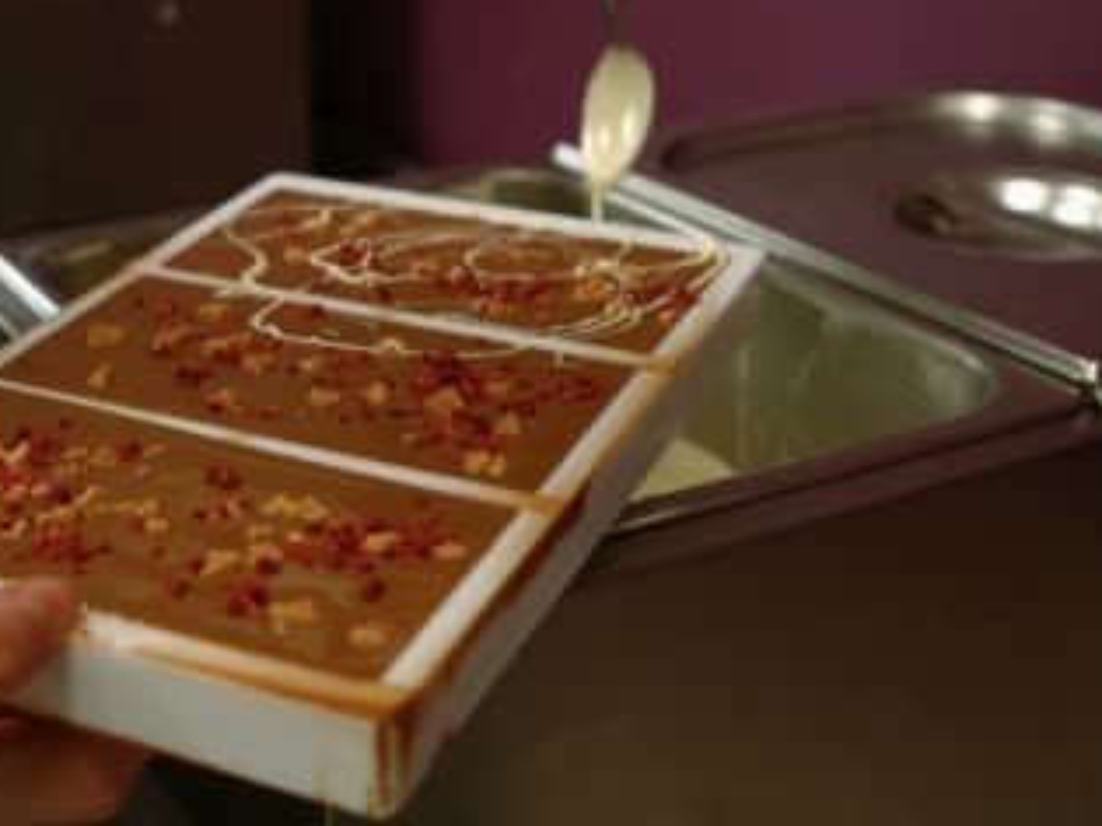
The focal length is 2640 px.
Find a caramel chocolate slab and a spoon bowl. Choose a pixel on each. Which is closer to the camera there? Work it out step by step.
Caramel chocolate slab: at (155, 526), depth: about 69.8 cm
Spoon bowl: at (617, 113), depth: about 101.1 cm
Comparison: 69.8 < 101.1
Closer: caramel chocolate slab
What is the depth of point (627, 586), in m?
0.736
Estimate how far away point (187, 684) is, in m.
0.636
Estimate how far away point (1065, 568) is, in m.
0.807
